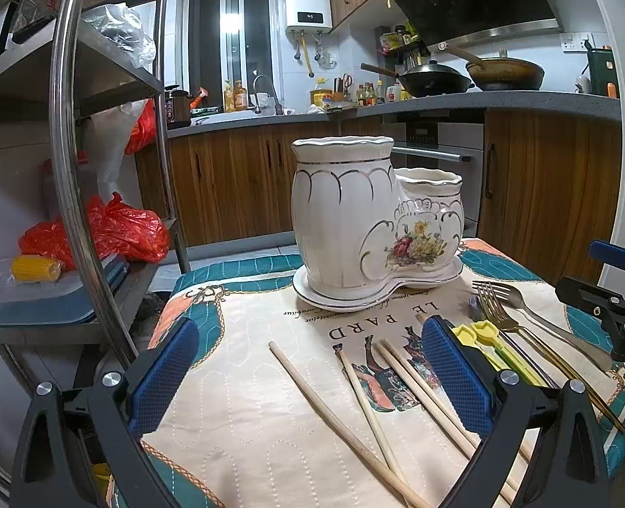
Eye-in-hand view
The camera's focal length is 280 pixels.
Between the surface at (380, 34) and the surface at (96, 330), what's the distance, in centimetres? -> My estimate is 227.3 centimetres.
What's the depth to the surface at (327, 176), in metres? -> Its depth is about 0.197 metres.
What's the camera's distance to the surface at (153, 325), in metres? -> Maybe 0.770 metres.
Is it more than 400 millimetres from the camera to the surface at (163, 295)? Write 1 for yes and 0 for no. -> 1
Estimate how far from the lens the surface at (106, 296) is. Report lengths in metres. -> Roughly 0.301 metres from the viewpoint.
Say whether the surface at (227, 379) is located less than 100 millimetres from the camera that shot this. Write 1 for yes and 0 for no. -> 0
